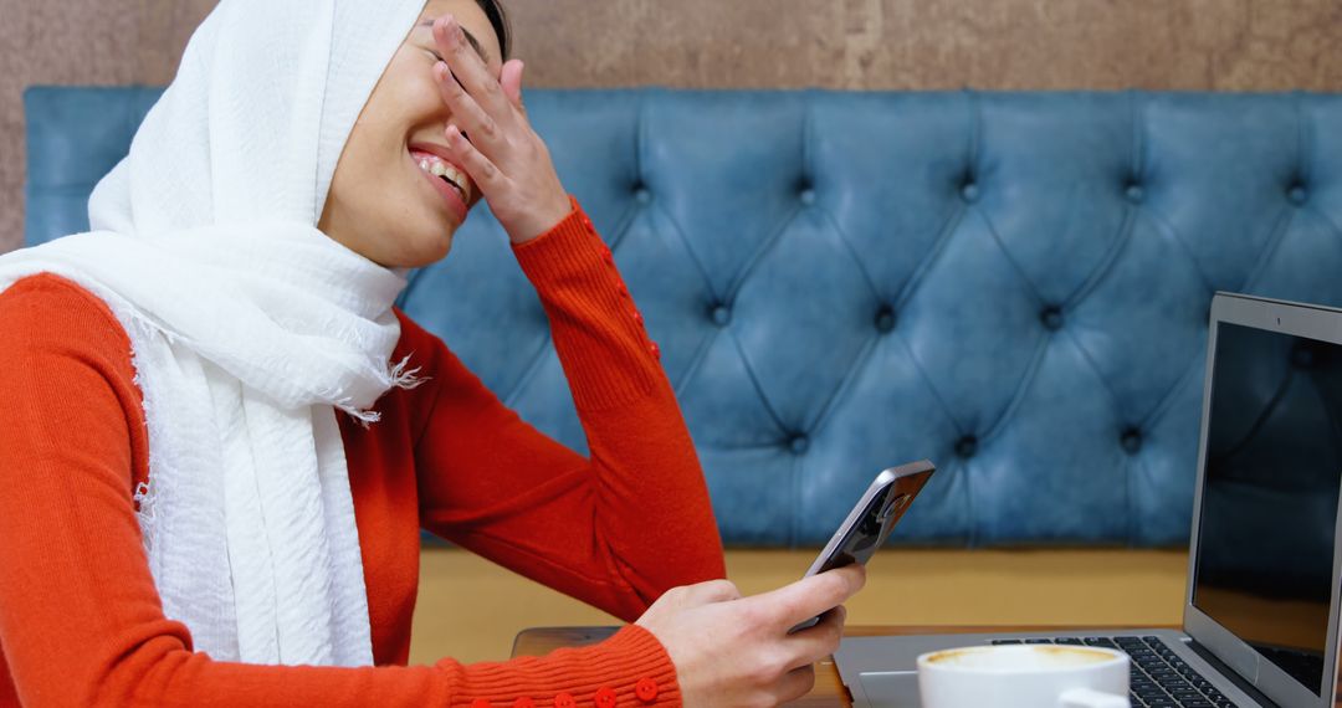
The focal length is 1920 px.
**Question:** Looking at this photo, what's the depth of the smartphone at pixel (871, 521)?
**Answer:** About 1.23 meters.

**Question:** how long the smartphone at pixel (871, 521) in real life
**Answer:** About 0.14 meters.

